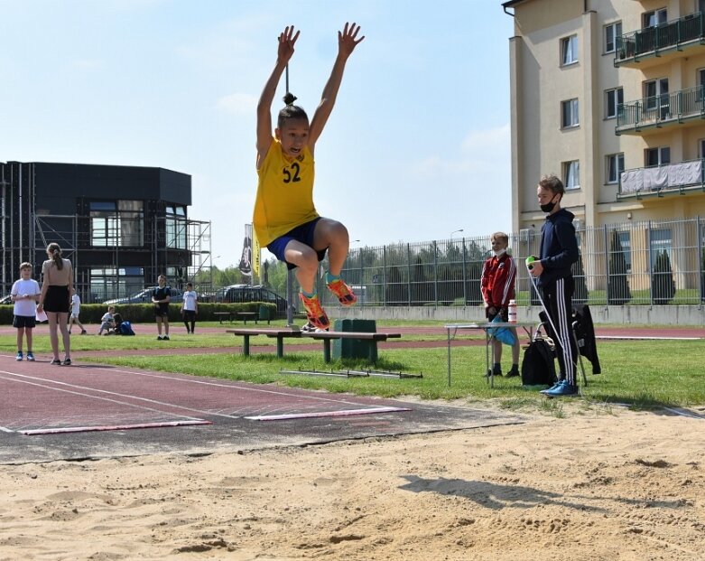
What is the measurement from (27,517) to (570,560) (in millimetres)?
2874

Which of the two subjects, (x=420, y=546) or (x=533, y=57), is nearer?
(x=420, y=546)

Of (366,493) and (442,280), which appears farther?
(442,280)

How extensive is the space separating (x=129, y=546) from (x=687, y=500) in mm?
3177

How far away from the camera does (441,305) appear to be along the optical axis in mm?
39719

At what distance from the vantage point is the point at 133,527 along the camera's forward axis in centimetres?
509

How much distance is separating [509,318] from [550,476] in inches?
231

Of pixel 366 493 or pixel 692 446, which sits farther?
pixel 692 446

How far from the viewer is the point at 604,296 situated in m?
33.0

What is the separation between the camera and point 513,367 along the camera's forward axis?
1305 cm

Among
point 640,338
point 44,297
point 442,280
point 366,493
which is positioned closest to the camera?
point 366,493

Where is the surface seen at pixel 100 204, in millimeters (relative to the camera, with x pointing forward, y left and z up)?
(58438, 15220, 4582)

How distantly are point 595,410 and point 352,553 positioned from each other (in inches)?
209

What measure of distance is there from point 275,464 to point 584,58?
39441mm

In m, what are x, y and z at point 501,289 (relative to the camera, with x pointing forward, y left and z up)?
(12.73, -1.96, -0.12)

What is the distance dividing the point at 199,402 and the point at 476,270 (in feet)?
93.2

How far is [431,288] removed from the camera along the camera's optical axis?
132 ft

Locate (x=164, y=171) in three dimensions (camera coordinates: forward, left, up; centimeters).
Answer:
(6003, 1166, 678)

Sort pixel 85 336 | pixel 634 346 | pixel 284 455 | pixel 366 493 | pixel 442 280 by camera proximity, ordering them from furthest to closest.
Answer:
pixel 442 280, pixel 85 336, pixel 634 346, pixel 284 455, pixel 366 493

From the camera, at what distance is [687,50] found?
38500mm

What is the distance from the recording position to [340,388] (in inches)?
460

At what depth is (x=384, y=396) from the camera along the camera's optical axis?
1097 centimetres

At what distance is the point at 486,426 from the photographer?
8.48 meters
